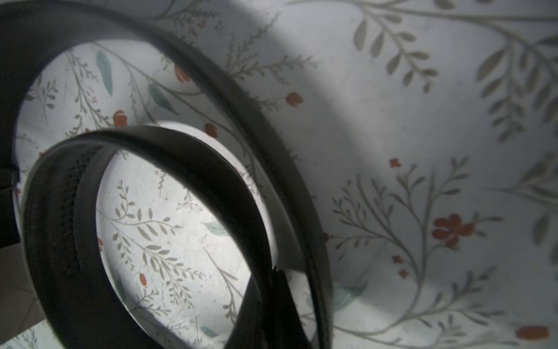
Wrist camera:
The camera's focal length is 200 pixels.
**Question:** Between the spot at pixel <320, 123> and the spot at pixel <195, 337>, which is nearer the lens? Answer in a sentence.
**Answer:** It looks like the spot at pixel <320, 123> is nearer.

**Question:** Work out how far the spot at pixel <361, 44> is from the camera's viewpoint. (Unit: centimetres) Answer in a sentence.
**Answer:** It's about 7.4 centimeters away.

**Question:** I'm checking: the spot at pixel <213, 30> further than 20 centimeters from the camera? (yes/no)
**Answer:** No

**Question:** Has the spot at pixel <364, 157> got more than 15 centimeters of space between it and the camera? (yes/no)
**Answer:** No

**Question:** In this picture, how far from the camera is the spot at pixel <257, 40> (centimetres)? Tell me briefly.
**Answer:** About 8.5 centimeters.

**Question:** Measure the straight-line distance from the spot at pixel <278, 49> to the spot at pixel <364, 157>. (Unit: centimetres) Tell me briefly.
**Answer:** Around 5.5 centimeters.

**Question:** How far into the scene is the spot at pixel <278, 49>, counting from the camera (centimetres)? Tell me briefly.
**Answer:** Depth: 8.3 centimeters.

